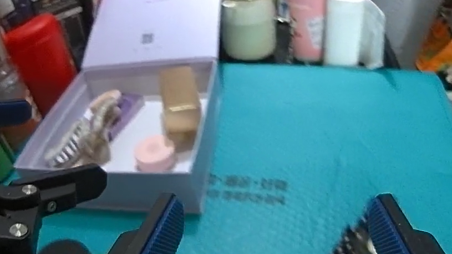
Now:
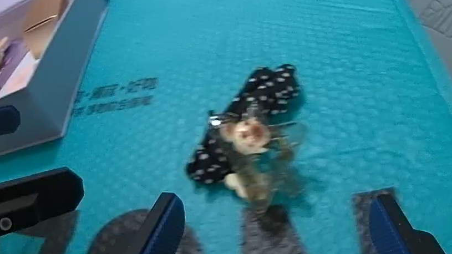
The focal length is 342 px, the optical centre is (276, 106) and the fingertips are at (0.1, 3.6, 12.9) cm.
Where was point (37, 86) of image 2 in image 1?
[193, 170]
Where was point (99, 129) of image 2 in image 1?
[237, 215]
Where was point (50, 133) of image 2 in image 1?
[191, 209]
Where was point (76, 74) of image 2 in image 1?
[207, 157]
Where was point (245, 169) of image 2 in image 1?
out of view
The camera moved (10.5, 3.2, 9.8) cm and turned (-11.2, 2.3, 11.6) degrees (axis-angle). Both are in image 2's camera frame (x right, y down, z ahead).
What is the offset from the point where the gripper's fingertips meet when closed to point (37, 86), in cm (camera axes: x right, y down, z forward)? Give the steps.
Match in image 1: (193, 170)
Lens distortion: too large to triangulate
Estimated depth: about 22.6 cm
Right of the camera: about -19.1 cm
Down from the camera: about -1.7 cm
From the fingertips = (right, down, depth) - fingertips = (-19.1, -1.7, 22.6) - (0.1, 3.6, 12.9) = (-19.2, -5.3, 9.7) cm
Would closing now pinch that exact spot? no
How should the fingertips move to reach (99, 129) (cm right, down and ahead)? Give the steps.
Match in image 1: (237, 215)
Lens distortion: too large to triangulate
Estimated depth: about 24.5 cm
Right of the camera: about -14.0 cm
Down from the camera: about 1.8 cm
From the fingertips = (right, down, depth) - fingertips = (-14.0, 1.8, 24.5) - (0.1, 3.6, 12.9) = (-14.1, -1.8, 11.6) cm
Would closing now pinch that exact spot? no
